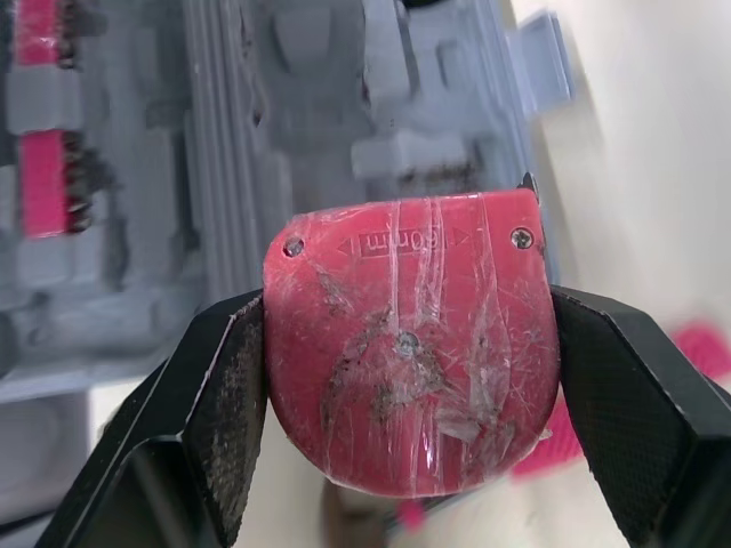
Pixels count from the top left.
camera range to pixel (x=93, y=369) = 6.9 inches
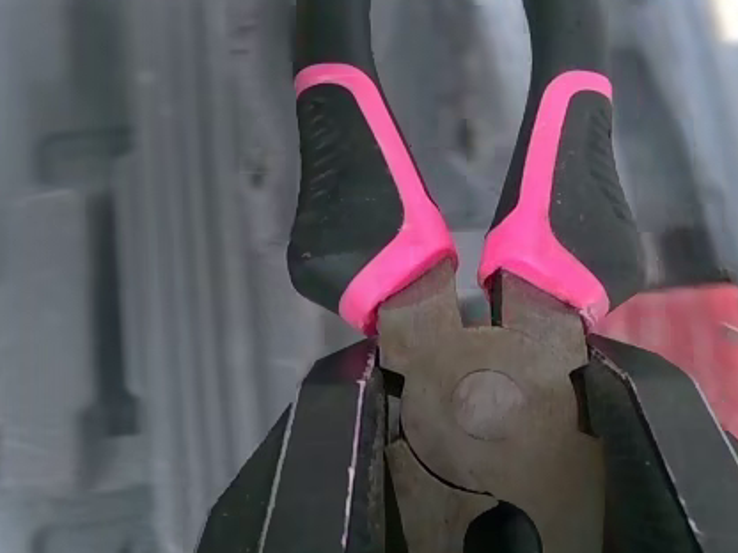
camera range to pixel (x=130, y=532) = 5.6 inches
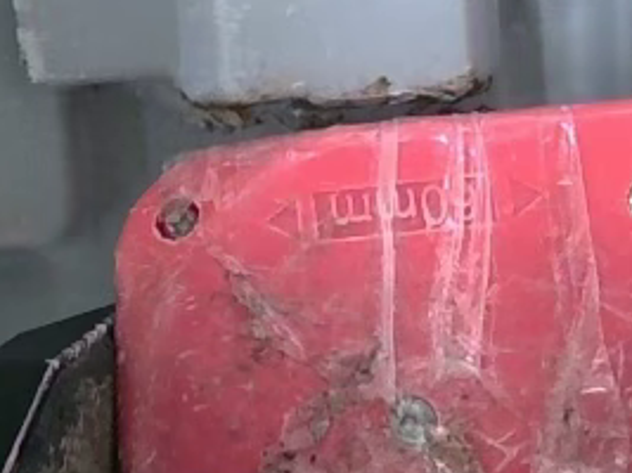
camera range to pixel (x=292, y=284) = 3.3 inches
